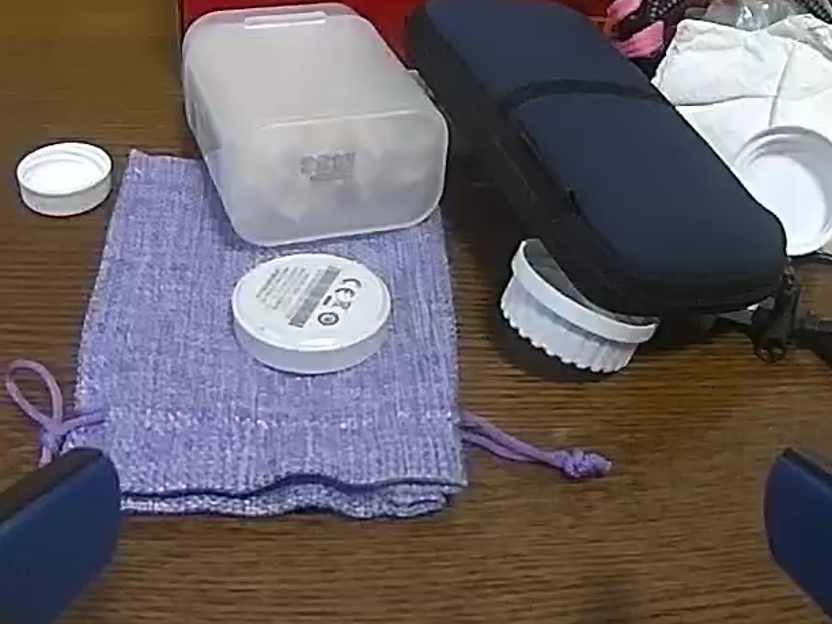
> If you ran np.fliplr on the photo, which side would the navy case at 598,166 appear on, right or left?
Left.
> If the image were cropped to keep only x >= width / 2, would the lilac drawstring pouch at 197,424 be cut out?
Yes.
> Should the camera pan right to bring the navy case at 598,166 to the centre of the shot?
Yes.
